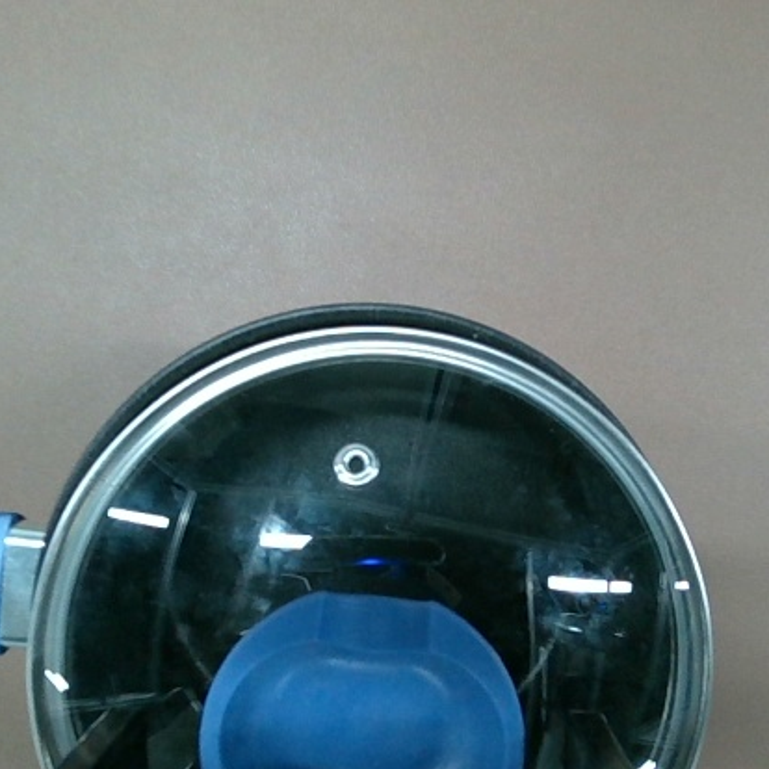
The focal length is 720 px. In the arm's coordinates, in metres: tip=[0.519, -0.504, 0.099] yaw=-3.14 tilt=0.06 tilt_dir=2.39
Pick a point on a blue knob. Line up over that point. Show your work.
Blue knob: pixel (361, 727)
Spot straight below the gripper: (358, 726)
Error right in the image ≈ 0.001 m
Error up in the image ≈ 0.018 m
Image right, in the arm's axes = (cos(yaw), sin(yaw)) = (cos(-3.14), sin(-3.14)) = (-1.000, -0.002)
Image up, in the arm's axes = (-sin(yaw), cos(yaw)) = (0.002, -1.000)
Move = error right × image right + error up × image up = 0.001 × (-1.000, -0.002) + 0.018 × (0.002, -1.000) = (-0.001, -0.018) m
New position = tip + move = (0.519, -0.504) + (-0.001, -0.018) = (0.518, -0.522) m
Distance to move = √((-0.001)² + (-0.018)²) = 0.018 m
Lined up before moving (within 0.02 m)? 0.018 < 0.02, so yes
